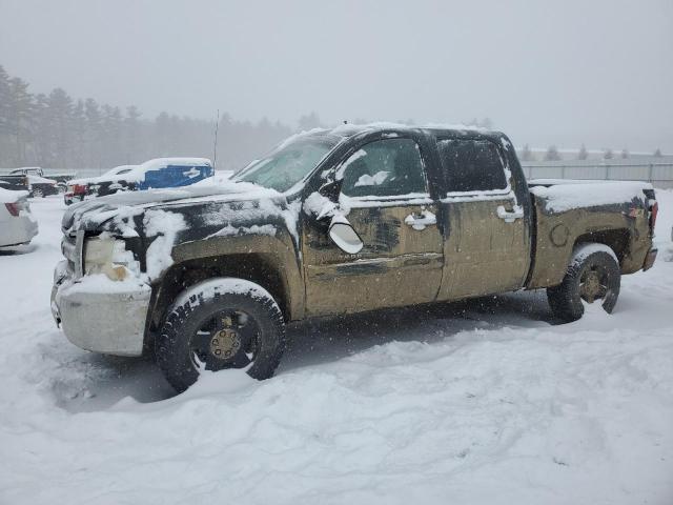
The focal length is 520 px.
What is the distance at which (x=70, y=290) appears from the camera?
10.6ft

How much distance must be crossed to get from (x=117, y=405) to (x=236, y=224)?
4.60ft

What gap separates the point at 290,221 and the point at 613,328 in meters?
3.06

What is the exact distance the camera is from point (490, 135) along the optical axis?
4613mm

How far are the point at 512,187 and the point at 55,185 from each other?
1112 inches

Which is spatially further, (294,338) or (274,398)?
(294,338)

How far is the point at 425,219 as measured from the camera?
159 inches

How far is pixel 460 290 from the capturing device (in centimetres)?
433

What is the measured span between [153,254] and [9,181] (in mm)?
27078

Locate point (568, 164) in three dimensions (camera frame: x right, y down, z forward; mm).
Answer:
(14198, -5377, 31906)

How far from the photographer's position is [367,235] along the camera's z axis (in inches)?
151

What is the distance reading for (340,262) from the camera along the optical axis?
3773 millimetres

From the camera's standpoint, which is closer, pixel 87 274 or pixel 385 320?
pixel 87 274

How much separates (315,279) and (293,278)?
0.55 feet

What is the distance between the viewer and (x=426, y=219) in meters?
4.03

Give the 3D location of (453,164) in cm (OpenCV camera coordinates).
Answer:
(97, -73, 433)

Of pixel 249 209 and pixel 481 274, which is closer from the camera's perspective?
pixel 249 209

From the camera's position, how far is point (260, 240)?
3521 mm

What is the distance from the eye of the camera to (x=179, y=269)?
11.6 ft

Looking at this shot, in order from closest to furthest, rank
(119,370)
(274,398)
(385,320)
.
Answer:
(274,398) < (119,370) < (385,320)

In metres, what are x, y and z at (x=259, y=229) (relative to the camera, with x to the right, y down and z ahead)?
(-0.52, -0.15, 3.52)

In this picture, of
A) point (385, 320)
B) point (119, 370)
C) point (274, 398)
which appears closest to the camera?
point (274, 398)

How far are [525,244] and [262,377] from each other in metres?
2.51
